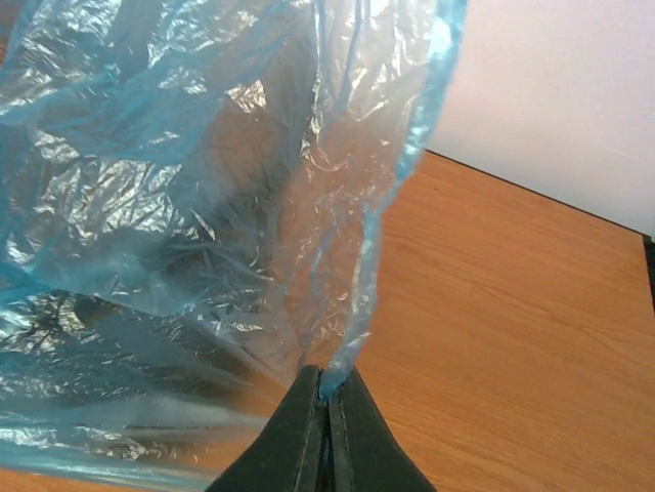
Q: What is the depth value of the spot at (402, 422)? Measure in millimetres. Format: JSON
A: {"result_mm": 336}
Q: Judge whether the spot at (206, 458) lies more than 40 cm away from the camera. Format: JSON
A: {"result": false}
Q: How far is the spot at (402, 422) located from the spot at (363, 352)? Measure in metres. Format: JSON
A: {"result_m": 0.068}
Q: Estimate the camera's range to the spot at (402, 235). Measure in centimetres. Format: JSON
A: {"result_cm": 46.5}
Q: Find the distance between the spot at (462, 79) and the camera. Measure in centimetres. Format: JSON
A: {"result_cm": 51.0}
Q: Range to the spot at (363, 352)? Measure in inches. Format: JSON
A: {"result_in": 14.6}
